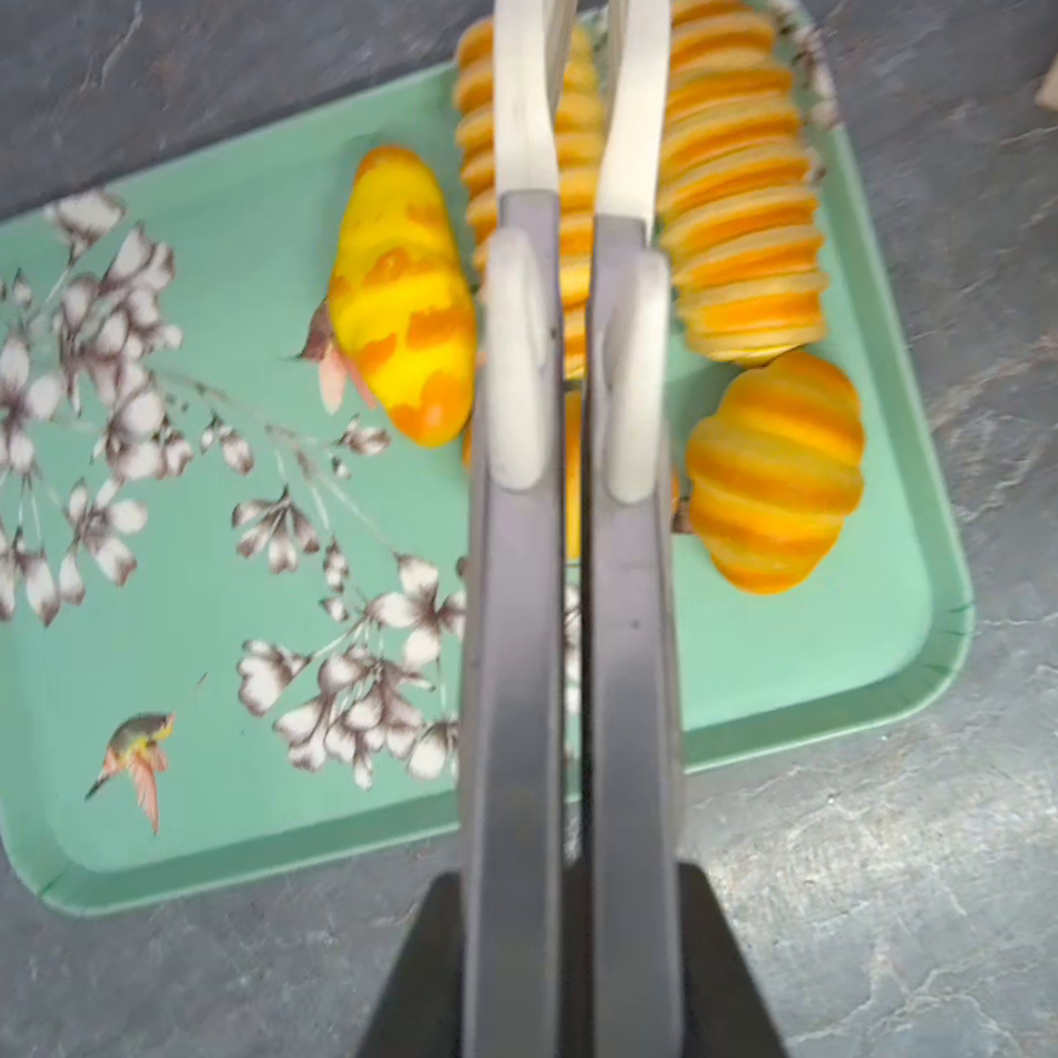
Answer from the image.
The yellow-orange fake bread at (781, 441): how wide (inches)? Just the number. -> 3.3
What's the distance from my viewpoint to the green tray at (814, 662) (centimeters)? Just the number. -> 35.1
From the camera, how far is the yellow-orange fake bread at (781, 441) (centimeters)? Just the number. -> 30.7
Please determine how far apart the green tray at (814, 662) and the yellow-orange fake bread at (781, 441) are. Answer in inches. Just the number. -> 4.0
